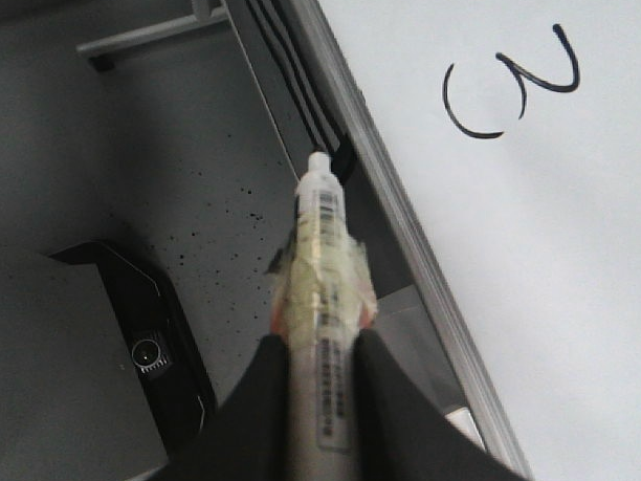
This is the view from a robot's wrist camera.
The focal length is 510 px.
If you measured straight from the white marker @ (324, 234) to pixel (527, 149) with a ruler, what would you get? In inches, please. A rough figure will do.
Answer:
about 7 in
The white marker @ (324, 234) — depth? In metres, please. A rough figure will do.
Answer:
about 0.13 m
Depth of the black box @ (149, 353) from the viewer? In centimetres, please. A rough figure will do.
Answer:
about 92 cm
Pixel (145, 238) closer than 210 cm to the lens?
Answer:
yes
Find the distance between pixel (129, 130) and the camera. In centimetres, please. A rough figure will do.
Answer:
about 122 cm
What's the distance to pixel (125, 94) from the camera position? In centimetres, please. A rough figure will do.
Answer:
about 124 cm
